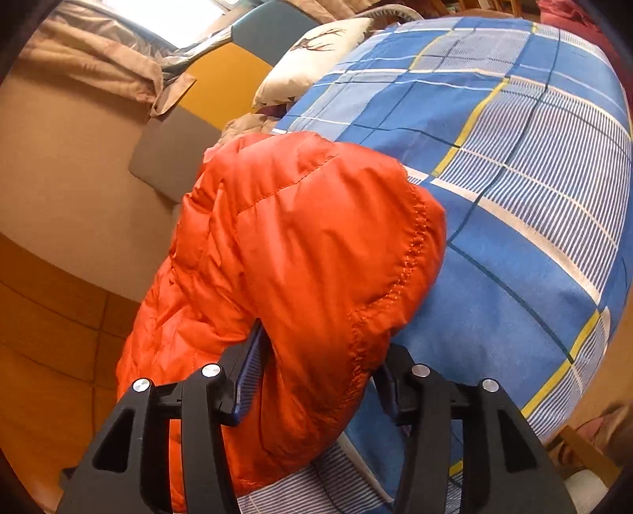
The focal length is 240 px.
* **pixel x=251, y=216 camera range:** 99 millimetres
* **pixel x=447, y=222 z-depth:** 134 millimetres
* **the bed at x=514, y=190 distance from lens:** 106 millimetres
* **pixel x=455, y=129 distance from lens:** 153 millimetres
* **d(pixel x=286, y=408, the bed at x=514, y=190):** 169 millimetres
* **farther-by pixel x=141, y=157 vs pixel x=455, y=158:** 653 millimetres
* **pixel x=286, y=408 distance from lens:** 86 millimetres
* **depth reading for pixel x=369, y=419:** 118 millimetres
